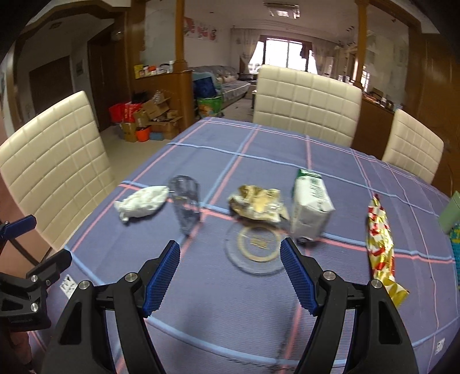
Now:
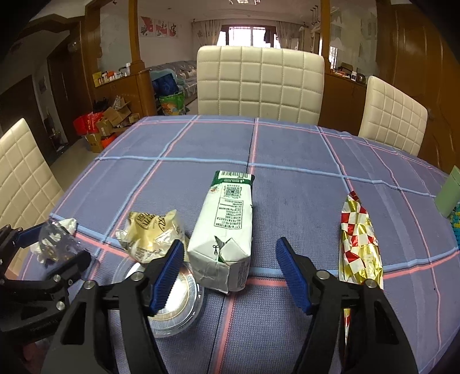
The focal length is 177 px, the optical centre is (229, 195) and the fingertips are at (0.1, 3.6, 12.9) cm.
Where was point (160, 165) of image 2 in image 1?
[242, 159]
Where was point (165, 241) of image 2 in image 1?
[274, 206]
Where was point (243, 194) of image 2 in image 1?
[320, 184]
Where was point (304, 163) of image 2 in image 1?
[343, 175]
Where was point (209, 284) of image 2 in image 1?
[304, 231]
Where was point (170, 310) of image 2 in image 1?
[268, 254]
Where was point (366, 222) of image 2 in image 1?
[383, 216]
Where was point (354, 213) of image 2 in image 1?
[376, 208]
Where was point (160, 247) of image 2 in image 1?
[268, 209]
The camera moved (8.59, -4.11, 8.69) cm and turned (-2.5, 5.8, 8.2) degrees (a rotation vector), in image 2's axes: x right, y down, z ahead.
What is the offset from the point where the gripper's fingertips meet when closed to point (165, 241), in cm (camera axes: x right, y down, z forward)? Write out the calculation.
In image 1: (274, 206)
Lens distortion: small
With the camera's turn undone = (274, 206) rotated by (2.5, -5.8, -8.2) degrees = (256, 193)
Parallax in x = 256 − 165 = 91 px
Pixels from centre = 256 − 229 = 27 px
Depth = (focal length × move right − pixels from centre × move ahead) ÷ parallax = (177 × 8.59 − 27 × 8.69) ÷ 91 = (1520.43 − 234.63) ÷ 91 = 1285.8 ÷ 91 = 14.1 cm
Right of the camera ≈ -5.5 cm
Down from the camera ≈ 3.9 cm
From the fingertips = (right, down, depth) − fingertips = (-5.5, 3.9, 14.1) − (0.1, 3.6, 12.9) = (-5.6, 0.3, 1.2) cm
Is that point where the fingertips would close? no
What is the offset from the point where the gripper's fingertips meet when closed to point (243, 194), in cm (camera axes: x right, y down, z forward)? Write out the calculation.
In image 1: (320, 184)
Lens distortion: too large to triangulate
Estimated depth ≈ 14.5 cm
Right of the camera = (x − centre x) × depth ÷ focal length = (243 − 229) × 14.5 ÷ 177 = 1.1 cm
Down from the camera = (y − centre y) × depth ÷ focal length = (194 − 195) × 14.5 ÷ 177 = -0.1 cm
From the fingertips = (right, down, depth) − fingertips = (1.1, -0.1, 14.5) − (0.1, 3.6, 12.9) = (1.0, -3.7, 1.6) cm
Is that point where the fingertips would close? no
